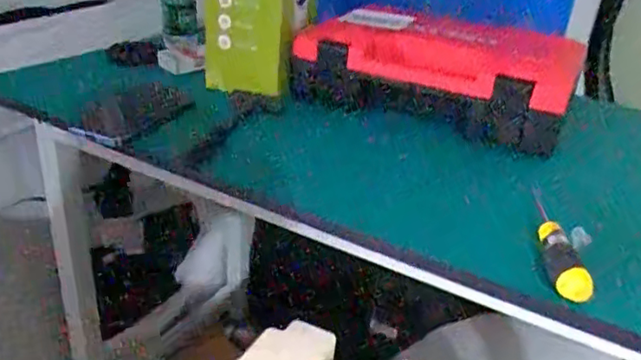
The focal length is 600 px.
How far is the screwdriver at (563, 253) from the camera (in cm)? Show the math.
Edge pixels: (532, 190), (591, 297)
Actual size across the view: about 10.9 cm
Size in pixels = sqrt((591 - 532)^2 + (297 - 190)^2) = 122 px
Depth = focal length * actual size / size in pixels = 600 * 10.9 / 122 = 53.6 cm
